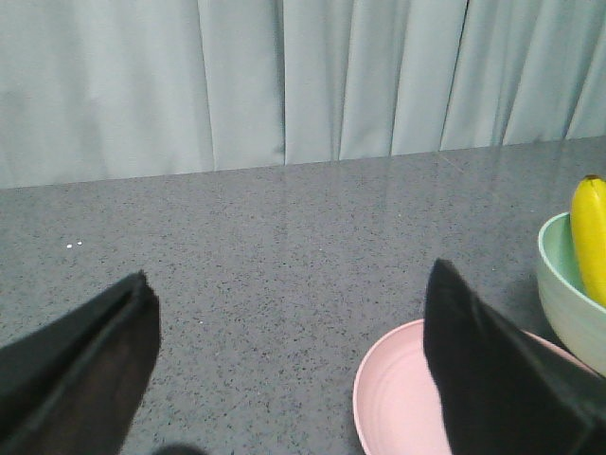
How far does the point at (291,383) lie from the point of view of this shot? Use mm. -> I'd say 380 mm.
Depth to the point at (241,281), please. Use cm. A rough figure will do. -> It's roughly 50 cm from the lens.
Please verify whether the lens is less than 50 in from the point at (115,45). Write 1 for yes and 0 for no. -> 1
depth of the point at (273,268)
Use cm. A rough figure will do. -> It's 52 cm away.
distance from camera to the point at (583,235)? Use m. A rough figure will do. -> Roughly 0.42 m.
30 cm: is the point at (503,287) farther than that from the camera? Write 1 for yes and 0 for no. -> 1
